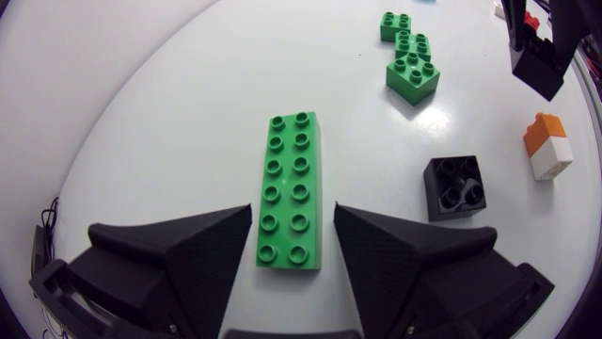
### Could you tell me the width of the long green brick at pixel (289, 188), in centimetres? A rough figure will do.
I'd say 3 cm.

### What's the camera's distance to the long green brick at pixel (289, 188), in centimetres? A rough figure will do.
The camera is 11 cm from the long green brick at pixel (289, 188).

